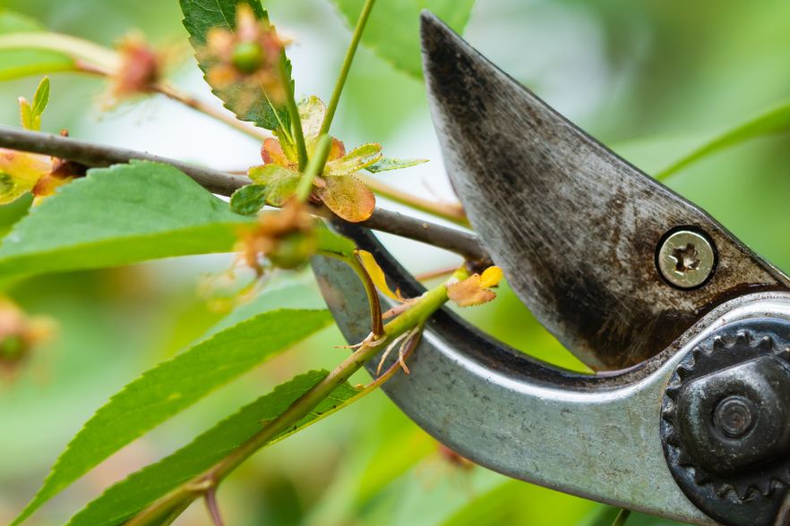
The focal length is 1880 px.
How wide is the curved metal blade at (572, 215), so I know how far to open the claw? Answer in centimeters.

I'd say 2.3 cm.

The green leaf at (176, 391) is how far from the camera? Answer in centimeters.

Around 24.7 cm.

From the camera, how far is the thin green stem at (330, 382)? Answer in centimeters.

That's 24.5 cm.

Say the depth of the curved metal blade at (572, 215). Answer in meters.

0.262 m from the camera.

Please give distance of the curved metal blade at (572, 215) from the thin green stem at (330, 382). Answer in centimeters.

It comes to 4.4 cm.

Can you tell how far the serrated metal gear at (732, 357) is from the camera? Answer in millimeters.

Looks like 254 mm.

